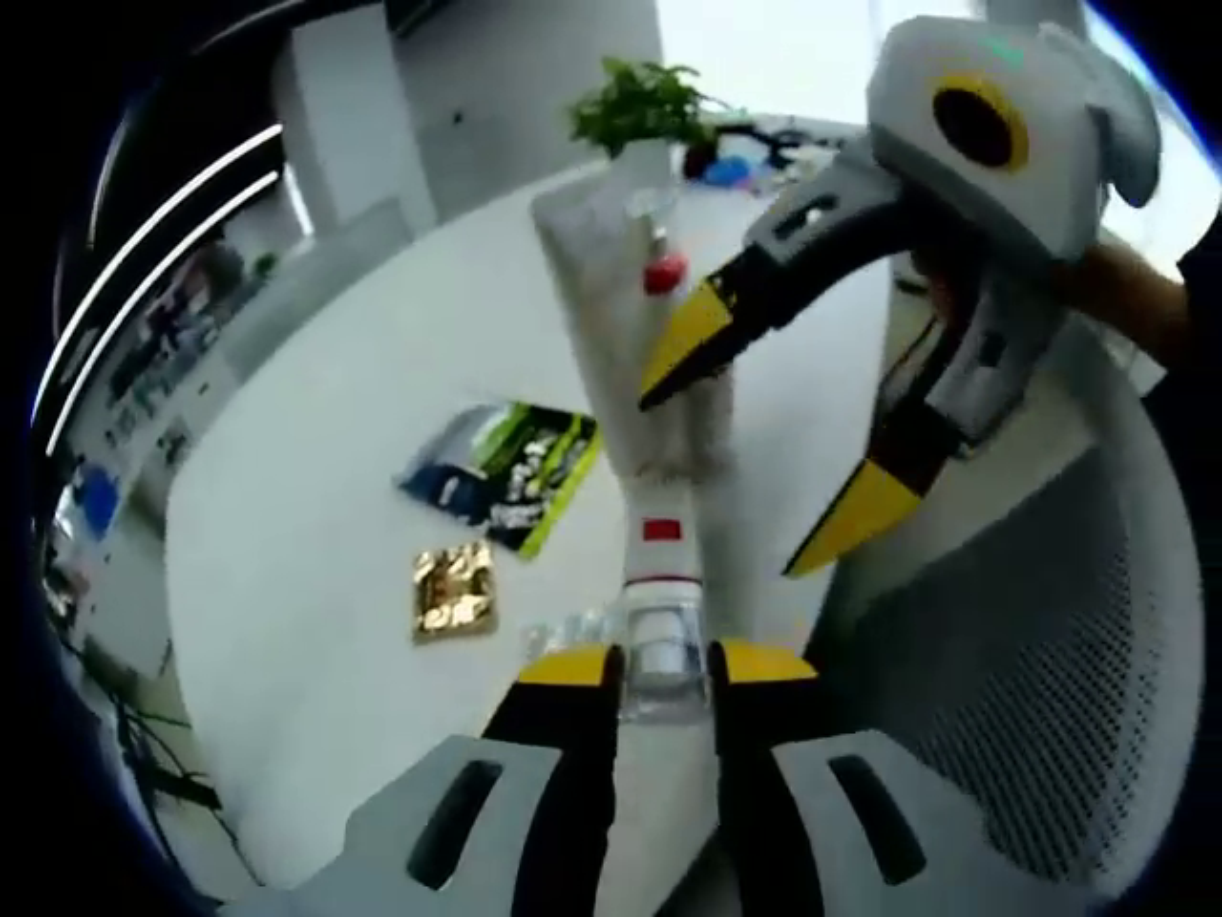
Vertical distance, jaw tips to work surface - 8 cm
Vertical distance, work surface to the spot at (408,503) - 0 cm
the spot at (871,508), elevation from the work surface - 12 cm
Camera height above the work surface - 21 cm
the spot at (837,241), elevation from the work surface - 17 cm
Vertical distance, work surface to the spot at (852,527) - 11 cm
